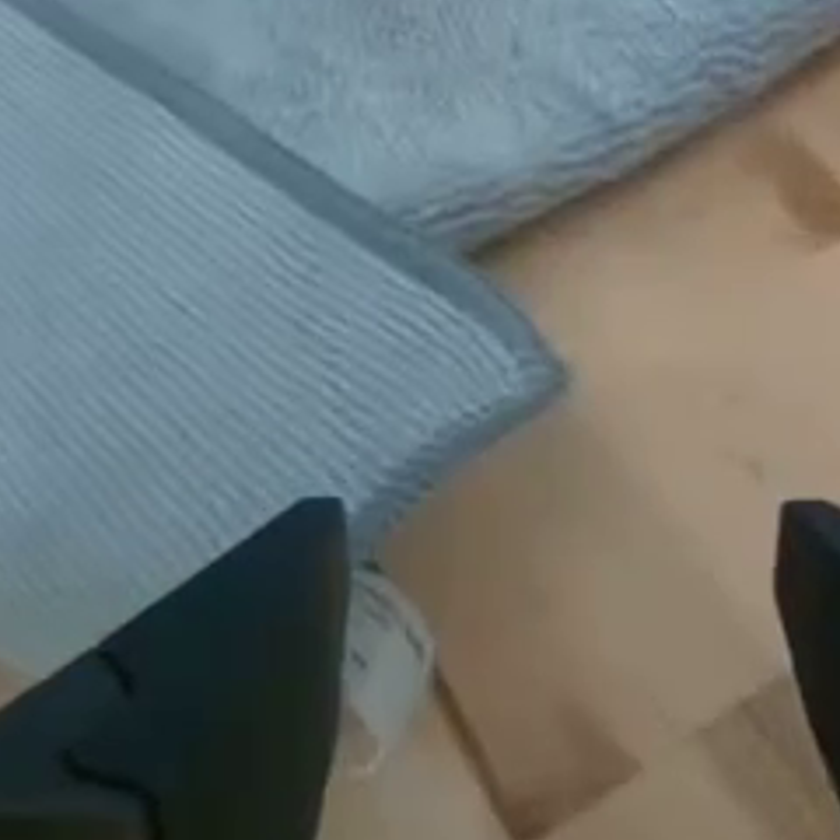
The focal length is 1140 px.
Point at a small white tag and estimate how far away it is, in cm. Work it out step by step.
Position in the image: (379, 666)
Opposite edges: (390, 579), (390, 754)
Span in pixels = 754 − 579 = 175 px
Physical span ≈ 2.2 cm
Depth = focal length × physical span / span in pixels = 1140 × 2.2 / 175 = 14.3 cm
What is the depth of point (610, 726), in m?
0.139
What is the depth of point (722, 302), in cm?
16.1
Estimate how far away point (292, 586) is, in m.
0.086
